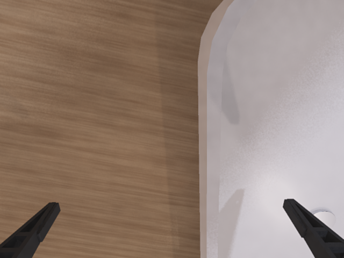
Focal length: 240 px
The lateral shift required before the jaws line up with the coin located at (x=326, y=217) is 9.8 cm to the right.
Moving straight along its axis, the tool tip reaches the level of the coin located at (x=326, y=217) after 2.9 cm.
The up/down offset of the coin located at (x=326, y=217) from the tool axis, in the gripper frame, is 3.7 cm down.
